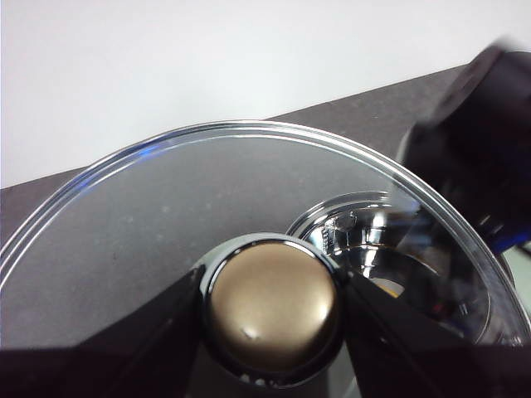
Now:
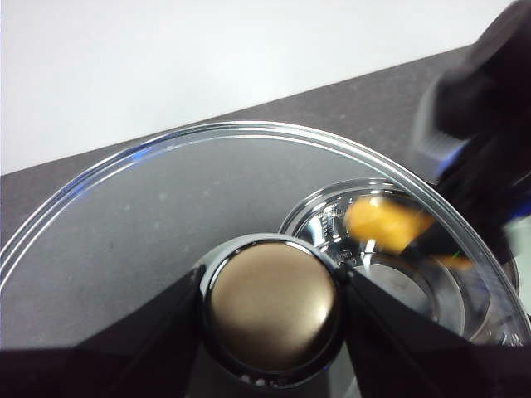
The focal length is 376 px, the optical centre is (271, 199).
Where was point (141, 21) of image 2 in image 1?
[148, 38]
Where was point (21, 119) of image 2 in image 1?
[27, 132]
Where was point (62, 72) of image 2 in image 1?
[70, 87]
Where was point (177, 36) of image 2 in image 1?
[183, 53]
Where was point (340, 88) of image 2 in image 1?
[341, 105]
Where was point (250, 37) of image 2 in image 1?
[254, 55]
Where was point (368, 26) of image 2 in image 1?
[368, 45]
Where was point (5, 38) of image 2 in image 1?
[14, 53]
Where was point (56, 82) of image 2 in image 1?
[63, 96]
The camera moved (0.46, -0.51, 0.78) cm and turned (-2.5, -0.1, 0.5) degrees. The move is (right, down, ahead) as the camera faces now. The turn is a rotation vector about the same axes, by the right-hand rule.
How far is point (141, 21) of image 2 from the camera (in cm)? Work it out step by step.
Match in image 1: (148, 38)
Lens distortion: small
Without the rotation = (148, 38) rotated by (2.5, 0.1, -0.5) degrees = (145, 19)
Shift in x = 145 - 141 = 4 px, too small to triangulate
Depth by eye: about 68.1 cm
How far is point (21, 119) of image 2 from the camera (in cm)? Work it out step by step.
Match in image 1: (27, 132)
Lens distortion: small
Without the rotation = (27, 132) rotated by (2.5, 0.1, -0.5) degrees = (25, 117)
Shift in x = 25 - 21 = 4 px, too small to triangulate
Depth by eye: about 72.0 cm
